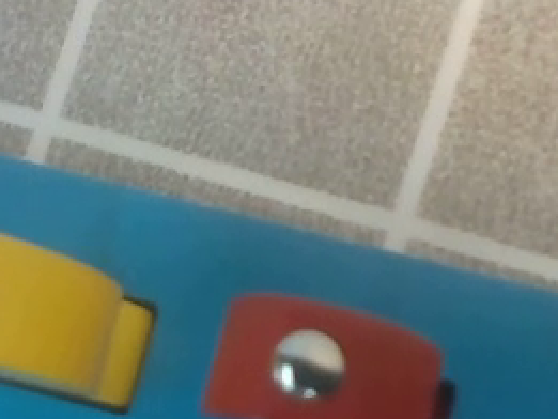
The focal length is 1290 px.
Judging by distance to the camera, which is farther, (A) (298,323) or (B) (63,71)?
(B) (63,71)

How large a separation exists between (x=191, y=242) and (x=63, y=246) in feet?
0.052

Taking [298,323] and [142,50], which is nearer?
[298,323]

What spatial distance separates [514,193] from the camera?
0.521 feet

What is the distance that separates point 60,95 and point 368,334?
0.065 m

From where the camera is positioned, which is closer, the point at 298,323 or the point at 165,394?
the point at 298,323

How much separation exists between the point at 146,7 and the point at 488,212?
5.2 centimetres

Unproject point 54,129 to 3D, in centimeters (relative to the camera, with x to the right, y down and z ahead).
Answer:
(-2.9, -1.0, 16.8)

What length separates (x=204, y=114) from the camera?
0.166 m

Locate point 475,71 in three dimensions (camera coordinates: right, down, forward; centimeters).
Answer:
(2.4, -1.7, 16.3)

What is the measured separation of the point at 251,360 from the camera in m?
0.124

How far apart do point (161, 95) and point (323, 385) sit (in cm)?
5.9

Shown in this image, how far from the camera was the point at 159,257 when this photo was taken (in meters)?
0.156

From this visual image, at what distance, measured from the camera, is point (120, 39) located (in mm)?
170

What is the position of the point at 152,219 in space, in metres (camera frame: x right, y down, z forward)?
(-0.015, 0.001, 0.157)

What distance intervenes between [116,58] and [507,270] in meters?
0.057

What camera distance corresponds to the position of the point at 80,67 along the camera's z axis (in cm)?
17.0

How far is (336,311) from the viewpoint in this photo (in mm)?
124

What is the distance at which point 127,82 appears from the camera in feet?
0.553

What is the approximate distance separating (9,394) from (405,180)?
0.180 ft

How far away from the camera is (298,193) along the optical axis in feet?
0.532
